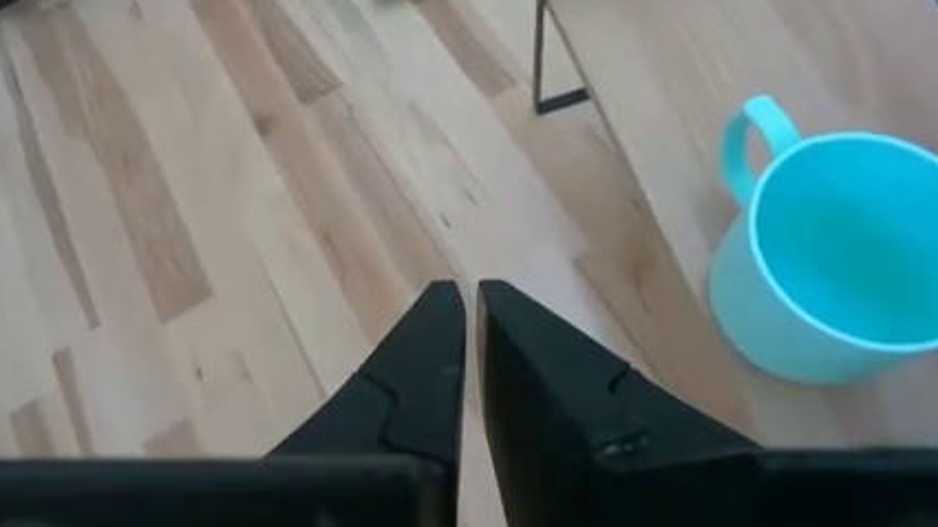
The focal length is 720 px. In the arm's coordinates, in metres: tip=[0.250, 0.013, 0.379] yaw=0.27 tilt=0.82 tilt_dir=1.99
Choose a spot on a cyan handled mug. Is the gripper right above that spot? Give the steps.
Cyan handled mug: pixel (859, 274)
Going straight down, the gripper lands at: (507, 475)
Error right in the picture ≈ 0.159 m
Error up in the picture ≈ 0.070 m
Picture right, in the arm's axes = (cos(yaw), sin(yaw)) = (cos(0.27), sin(0.27)) = (0.964, 0.267)
Picture up, in the arm's axes = (-sin(yaw), cos(yaw)) = (-0.267, 0.964)
Move = error right × picture right + error up × picture up = 0.159 × (0.964, 0.267) + 0.070 × (-0.267, 0.964) = (0.135, 0.110) m
New position = tip + move = (0.250, 0.013) + (0.135, 0.110) = (0.385, 0.123) m
Length of the move = √(0.135² + 0.110²) = 0.174 m
Lined up (within 0.02 m)? 0.174 ≥ 0.02, so no
